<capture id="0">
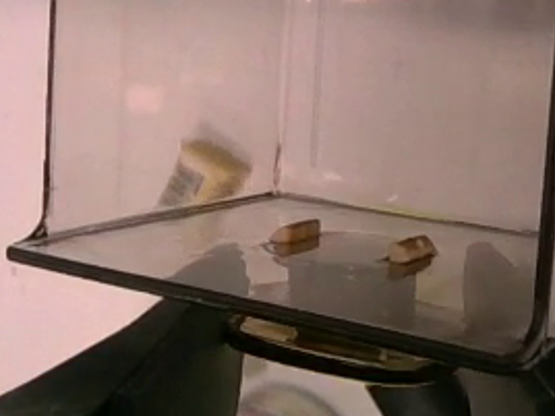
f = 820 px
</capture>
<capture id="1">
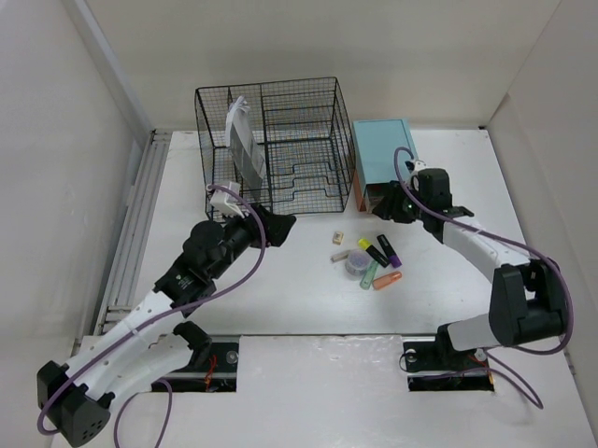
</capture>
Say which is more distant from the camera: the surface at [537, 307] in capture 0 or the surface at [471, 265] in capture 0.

the surface at [471, 265] in capture 0

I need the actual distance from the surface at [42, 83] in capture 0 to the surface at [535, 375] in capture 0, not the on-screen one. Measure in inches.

about 11 in

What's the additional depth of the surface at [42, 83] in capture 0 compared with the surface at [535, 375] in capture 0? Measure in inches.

about 10 in

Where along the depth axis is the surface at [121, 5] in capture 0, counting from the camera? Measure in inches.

about 5 in

